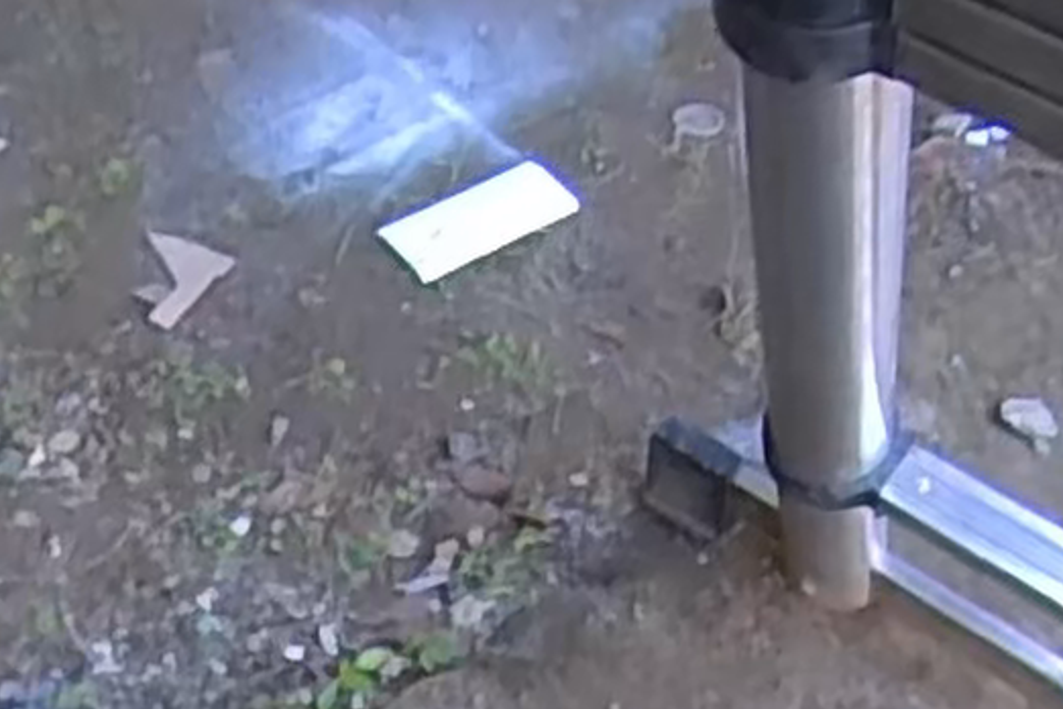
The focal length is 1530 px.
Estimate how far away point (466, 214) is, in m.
1.316
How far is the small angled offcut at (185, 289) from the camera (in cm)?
128.3
